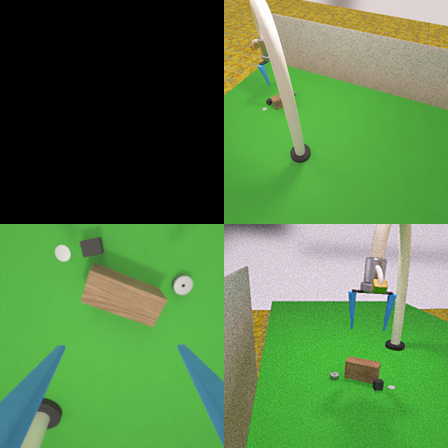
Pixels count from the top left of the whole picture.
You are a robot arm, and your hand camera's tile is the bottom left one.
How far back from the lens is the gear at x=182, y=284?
The camera is separated from the gear at x=182, y=284 by 293 mm.
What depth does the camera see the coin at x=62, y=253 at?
The distance between the lens and the coin at x=62, y=253 is 291 mm.
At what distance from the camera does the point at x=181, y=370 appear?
The point at x=181, y=370 lies at roughly 396 mm from the camera.
